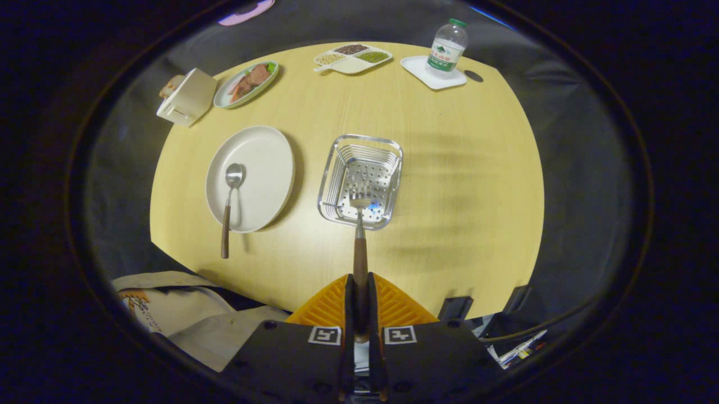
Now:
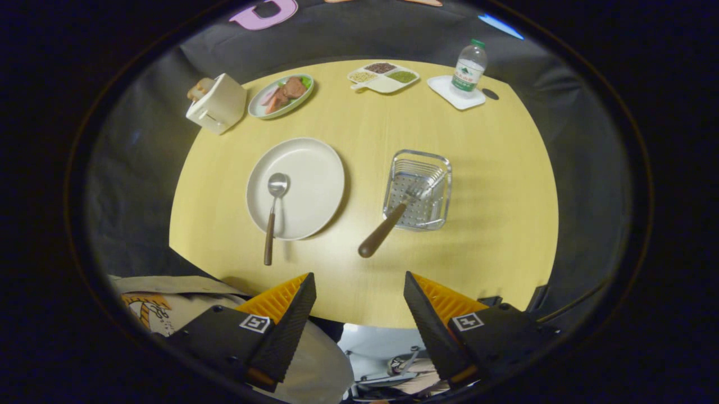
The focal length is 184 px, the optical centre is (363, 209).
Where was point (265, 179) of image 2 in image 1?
[223, 170]
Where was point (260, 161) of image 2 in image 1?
[219, 152]
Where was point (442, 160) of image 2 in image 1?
[393, 144]
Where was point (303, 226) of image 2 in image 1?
[257, 217]
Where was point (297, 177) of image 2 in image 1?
[252, 166]
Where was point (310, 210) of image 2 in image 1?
[263, 201]
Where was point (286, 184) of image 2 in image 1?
[242, 174]
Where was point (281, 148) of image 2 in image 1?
[238, 137]
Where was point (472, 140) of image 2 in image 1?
[445, 122]
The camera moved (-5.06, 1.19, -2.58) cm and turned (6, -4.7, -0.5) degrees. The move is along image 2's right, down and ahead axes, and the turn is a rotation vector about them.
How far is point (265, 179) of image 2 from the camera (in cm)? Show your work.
In image 1: (223, 170)
Lens distortion: too large to triangulate
Estimated depth ≈ 34.2 cm
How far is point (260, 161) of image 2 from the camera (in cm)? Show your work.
In image 1: (219, 152)
Lens distortion: too large to triangulate
Estimated depth ≈ 32.8 cm
